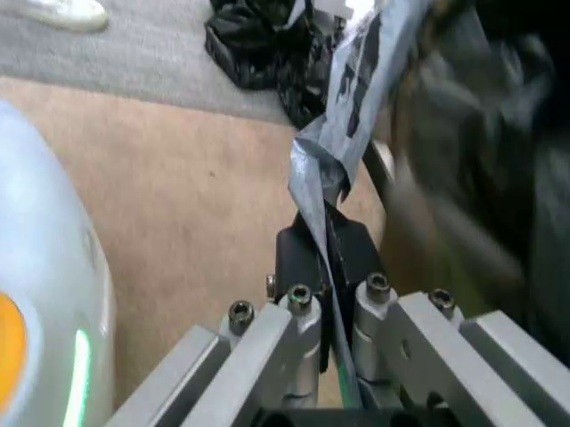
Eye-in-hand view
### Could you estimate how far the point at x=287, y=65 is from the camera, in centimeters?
About 81.8 cm.

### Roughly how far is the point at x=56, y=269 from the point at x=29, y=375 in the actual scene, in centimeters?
About 7.2 cm.

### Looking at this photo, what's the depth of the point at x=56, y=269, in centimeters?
About 21.4 cm.

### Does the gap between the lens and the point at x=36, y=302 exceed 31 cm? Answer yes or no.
No.

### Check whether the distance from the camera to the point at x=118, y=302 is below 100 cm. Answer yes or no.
Yes.

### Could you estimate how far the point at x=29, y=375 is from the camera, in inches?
About 6.3 in.

